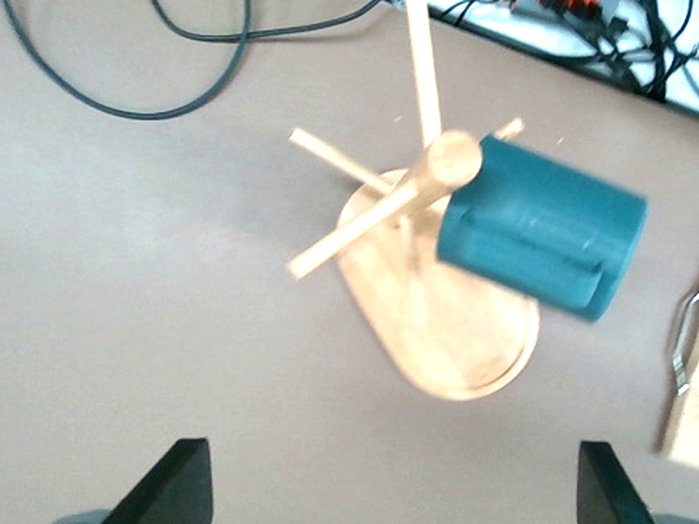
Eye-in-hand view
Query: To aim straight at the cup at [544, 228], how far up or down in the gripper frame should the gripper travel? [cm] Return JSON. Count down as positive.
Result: {"down_cm": -5.6}
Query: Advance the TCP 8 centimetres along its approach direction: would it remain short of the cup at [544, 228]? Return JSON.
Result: {"value": true}
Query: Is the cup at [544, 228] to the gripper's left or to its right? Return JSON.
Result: {"value": "right"}
